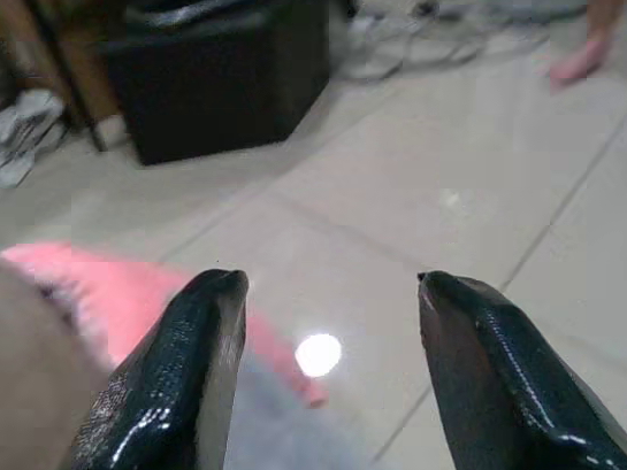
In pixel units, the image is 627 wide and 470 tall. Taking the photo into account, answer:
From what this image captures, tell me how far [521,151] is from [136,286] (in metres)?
0.894

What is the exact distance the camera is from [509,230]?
2.902ft

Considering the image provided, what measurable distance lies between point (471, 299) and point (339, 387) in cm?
63.6

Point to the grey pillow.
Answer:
(293, 462)

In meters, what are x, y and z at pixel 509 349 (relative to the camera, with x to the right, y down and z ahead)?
(0.028, 0.017, 0.067)

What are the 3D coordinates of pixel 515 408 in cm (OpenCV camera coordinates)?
(2.6, 2.3, 6.1)

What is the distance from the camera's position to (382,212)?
0.935 m

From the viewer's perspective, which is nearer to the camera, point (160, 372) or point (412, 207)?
point (160, 372)

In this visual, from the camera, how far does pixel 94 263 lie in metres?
0.473

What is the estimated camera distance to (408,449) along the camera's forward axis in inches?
24.05

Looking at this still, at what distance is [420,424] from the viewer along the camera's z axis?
0.634 metres

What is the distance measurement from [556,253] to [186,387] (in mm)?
902

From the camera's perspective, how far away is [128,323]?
1.305 ft

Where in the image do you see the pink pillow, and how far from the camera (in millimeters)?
[119, 295], 428 millimeters

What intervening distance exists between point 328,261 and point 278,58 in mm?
462

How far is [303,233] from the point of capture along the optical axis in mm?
907

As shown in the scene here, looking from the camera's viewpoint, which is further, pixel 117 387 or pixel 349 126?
pixel 349 126

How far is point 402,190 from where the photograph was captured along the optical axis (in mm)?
976

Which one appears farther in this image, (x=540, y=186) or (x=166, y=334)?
(x=540, y=186)
